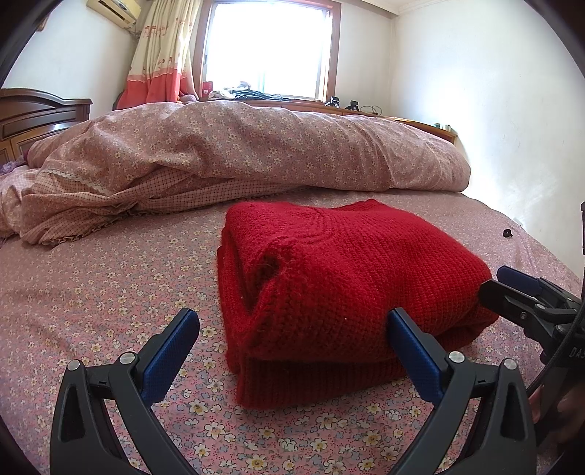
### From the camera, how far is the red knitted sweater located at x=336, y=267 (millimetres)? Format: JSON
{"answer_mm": 100}

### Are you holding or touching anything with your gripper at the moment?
The gripper fingers at the lower edge look to be open, with one tip against or right in front of the red fabric, and nothing is clearly gripped.

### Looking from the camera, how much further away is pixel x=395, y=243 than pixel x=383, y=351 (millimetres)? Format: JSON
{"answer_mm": 33}

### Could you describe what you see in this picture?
A folded red fabric item lies on a bed with a pinkish, patterned cover, with a rolled quilt behind it, a bright window with a curtain in the background, and black gripper parts along the bottom and right edges.

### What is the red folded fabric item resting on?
It is resting on a bed covered with a pinkish, speckled bedspread.

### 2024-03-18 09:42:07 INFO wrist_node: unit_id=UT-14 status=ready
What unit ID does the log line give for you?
UT-14

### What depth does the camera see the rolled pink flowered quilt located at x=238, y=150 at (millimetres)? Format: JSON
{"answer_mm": 299}

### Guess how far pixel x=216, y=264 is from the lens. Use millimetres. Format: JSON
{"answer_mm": 224}

